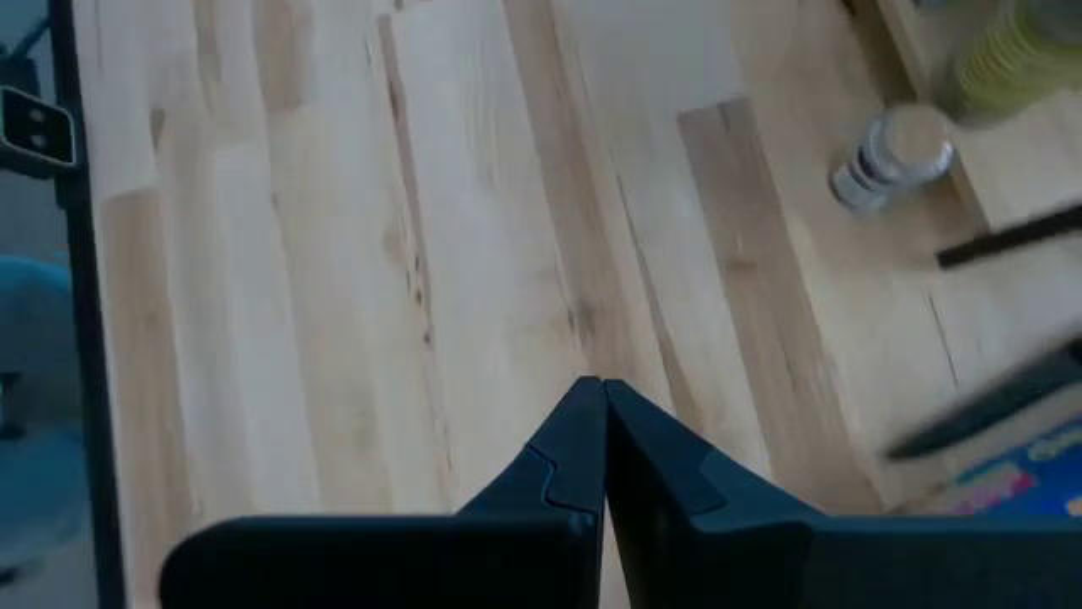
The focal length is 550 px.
The small jar at pixel (903, 158) is at a depth of ten inches.
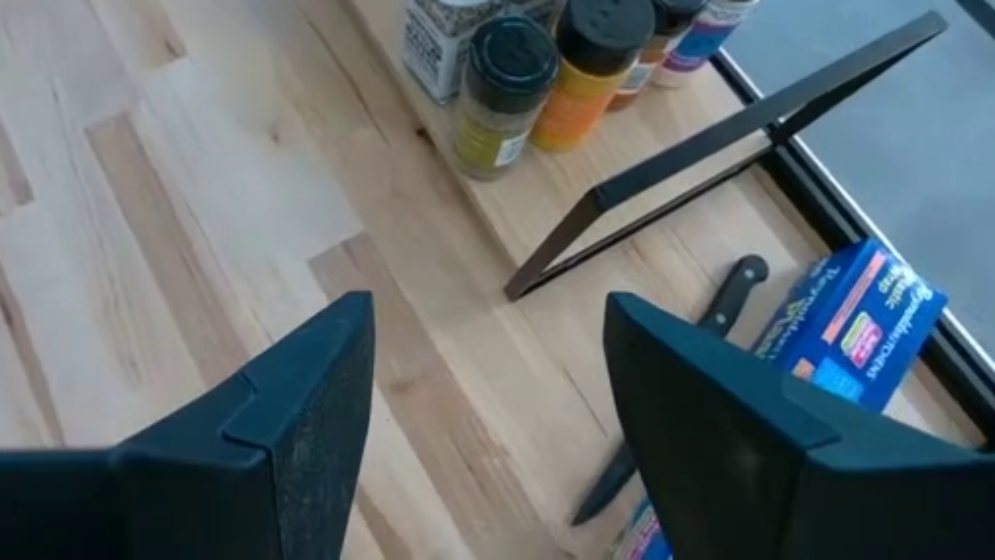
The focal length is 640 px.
The jar at pixel (514, 59) is at a depth of twelve inches.
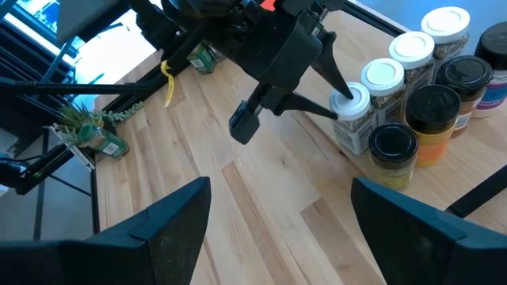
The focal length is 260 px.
The white-lidded jar at pixel (383, 74) is at a depth of eleven inches.
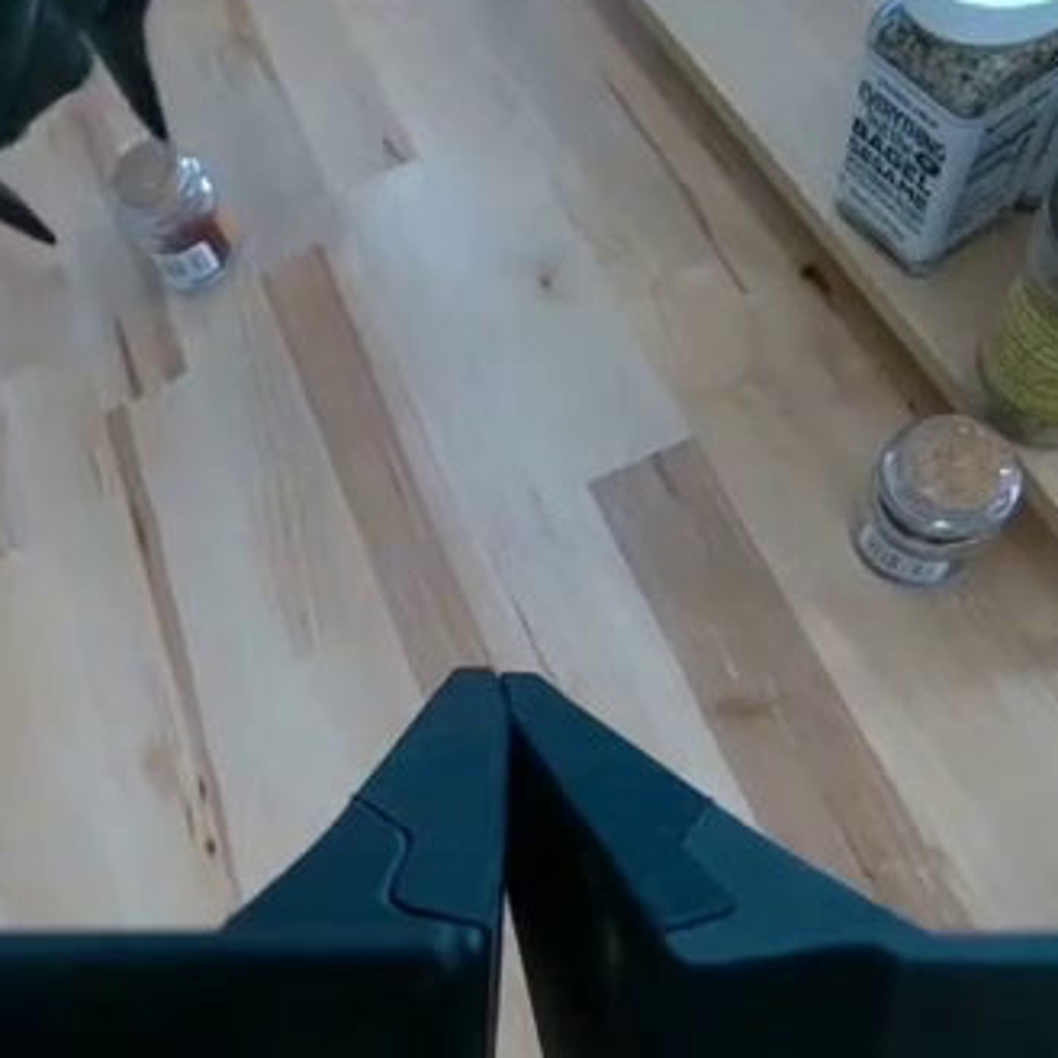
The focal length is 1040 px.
The small jar at pixel (950, 477) is at a depth of twelve inches.
